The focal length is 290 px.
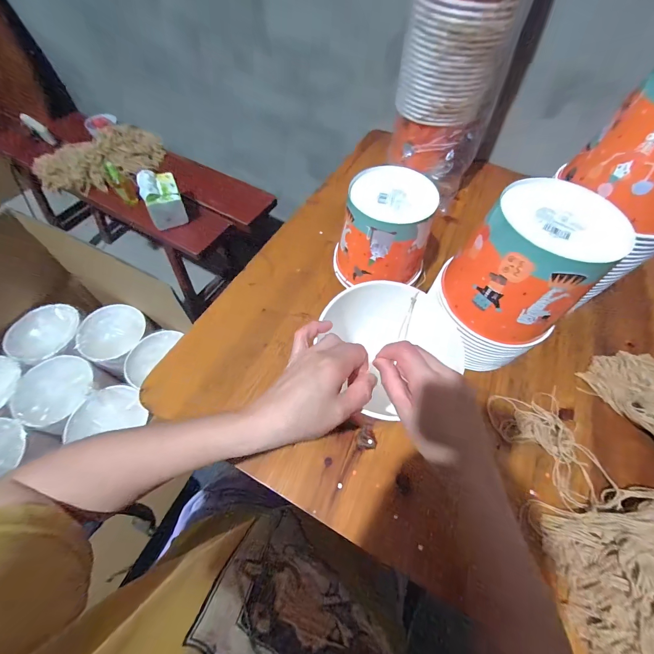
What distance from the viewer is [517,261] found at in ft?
0.979

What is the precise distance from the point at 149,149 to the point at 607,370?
58.00 inches

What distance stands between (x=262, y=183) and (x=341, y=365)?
3.153 ft

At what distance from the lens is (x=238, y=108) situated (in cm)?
91.1

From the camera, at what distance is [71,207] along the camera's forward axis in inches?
48.65

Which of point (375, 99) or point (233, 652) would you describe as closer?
point (233, 652)

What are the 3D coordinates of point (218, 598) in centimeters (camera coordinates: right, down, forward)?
(-7.9, 19.7, 21.1)

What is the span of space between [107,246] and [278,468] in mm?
1544

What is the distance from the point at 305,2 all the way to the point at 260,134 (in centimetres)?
33.1

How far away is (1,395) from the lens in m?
0.668

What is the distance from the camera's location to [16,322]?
0.757m

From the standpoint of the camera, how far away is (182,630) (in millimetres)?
184

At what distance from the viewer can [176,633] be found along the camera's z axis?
0.594 ft

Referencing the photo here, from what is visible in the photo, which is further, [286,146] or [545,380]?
[286,146]

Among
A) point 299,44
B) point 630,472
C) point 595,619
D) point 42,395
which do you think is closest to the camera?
point 595,619

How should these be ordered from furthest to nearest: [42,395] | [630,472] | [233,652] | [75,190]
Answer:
[75,190] > [42,395] > [630,472] > [233,652]

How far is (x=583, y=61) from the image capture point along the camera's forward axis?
0.544 m

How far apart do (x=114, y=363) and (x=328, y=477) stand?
2.120ft

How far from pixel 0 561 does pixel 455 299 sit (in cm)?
46.9

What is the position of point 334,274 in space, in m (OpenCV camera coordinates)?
(0.015, -0.098, 0.542)

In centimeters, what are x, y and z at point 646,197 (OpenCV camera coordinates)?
(35.4, -14.3, 32.2)

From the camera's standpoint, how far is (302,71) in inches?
33.08

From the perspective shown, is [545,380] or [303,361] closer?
[303,361]
